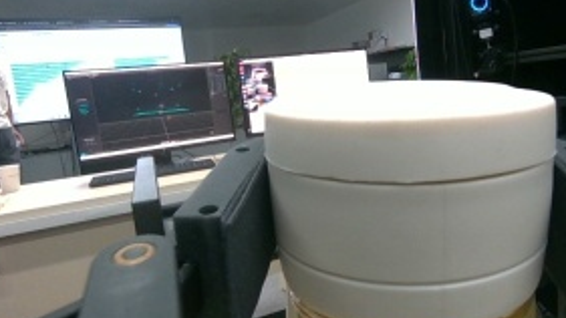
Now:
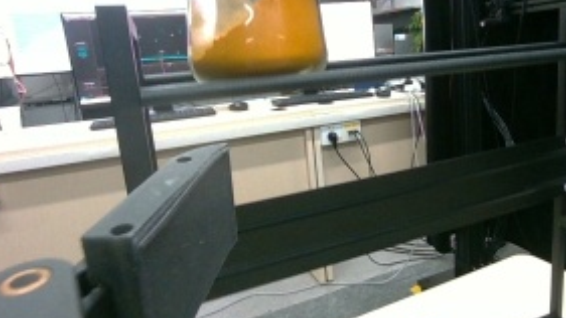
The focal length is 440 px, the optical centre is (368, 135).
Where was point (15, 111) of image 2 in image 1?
[14, 170]
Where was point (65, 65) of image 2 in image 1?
[63, 114]
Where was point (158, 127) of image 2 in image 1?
[158, 182]
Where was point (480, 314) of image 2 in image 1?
out of view
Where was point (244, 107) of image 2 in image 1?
hidden
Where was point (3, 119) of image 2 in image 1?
[2, 177]
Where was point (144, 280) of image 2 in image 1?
on the gripper
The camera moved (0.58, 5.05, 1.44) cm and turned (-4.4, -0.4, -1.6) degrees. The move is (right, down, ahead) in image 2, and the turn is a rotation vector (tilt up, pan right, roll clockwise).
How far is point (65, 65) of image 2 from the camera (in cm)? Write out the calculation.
In image 1: (63, 114)
Lens distortion: small
With the camera's turn undone = (63, 114) rotated by (4.4, 0.4, 1.6) degrees = (66, 72)
Parallax in y = 72 - 65 = 7 px, too small to triangulate
Estimated depth: about 351.4 cm
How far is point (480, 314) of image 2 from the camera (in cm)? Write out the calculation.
In image 1: out of view, so can't triangulate
Estimated depth: about 46.5 cm
